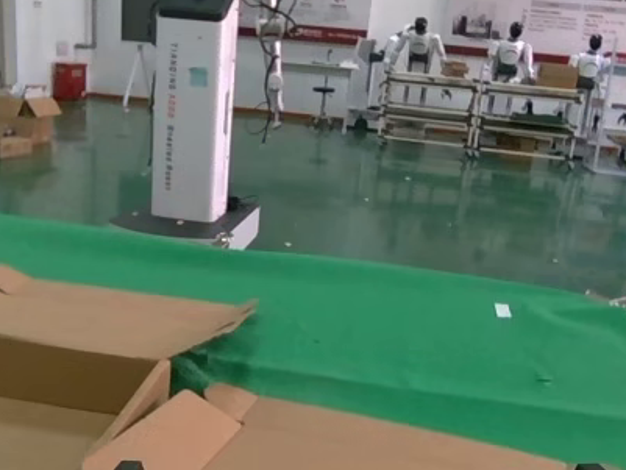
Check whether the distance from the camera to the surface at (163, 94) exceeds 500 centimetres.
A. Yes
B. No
B
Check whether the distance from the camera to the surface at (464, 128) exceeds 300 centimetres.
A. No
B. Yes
B
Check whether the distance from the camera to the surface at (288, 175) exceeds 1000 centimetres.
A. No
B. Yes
A
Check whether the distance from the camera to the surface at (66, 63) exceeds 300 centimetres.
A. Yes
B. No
A
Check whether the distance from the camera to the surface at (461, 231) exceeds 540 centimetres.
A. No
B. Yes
A
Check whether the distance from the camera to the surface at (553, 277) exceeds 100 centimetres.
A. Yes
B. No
A
